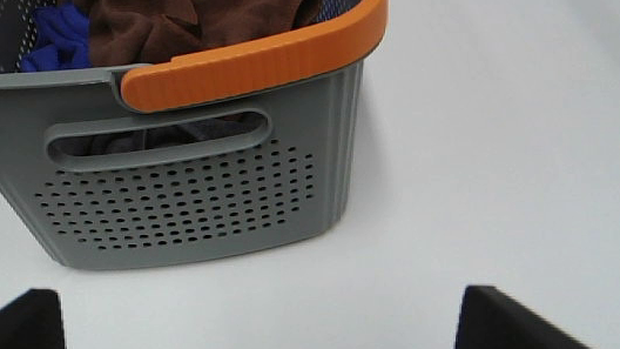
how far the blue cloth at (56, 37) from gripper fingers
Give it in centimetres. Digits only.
41.8
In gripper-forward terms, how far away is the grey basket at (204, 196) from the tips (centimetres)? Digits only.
23.3
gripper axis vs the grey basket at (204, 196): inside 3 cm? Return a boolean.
false
